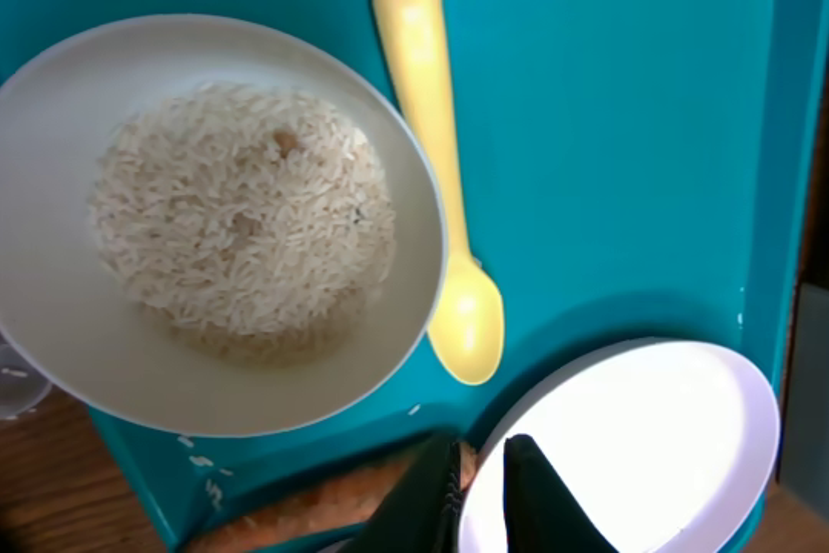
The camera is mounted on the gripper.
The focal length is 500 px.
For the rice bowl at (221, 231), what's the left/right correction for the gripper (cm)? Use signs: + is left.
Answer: 8.6
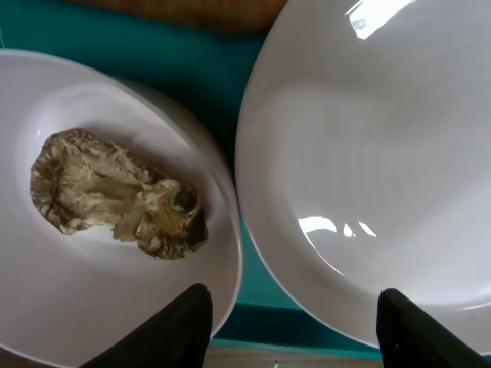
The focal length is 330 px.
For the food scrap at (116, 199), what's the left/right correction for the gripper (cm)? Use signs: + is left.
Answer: 7.1
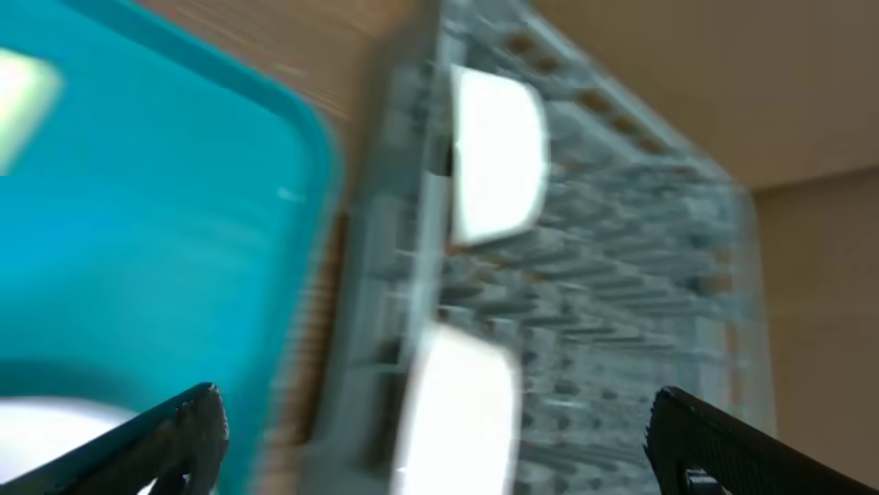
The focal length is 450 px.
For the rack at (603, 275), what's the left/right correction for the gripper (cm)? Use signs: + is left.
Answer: -17.1
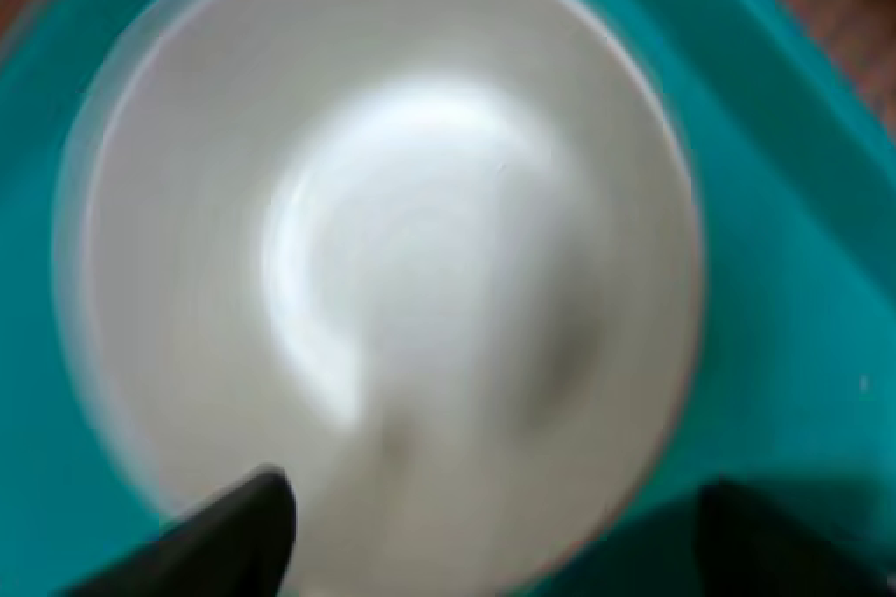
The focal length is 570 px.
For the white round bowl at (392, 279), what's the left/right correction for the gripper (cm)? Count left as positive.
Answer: 2.6
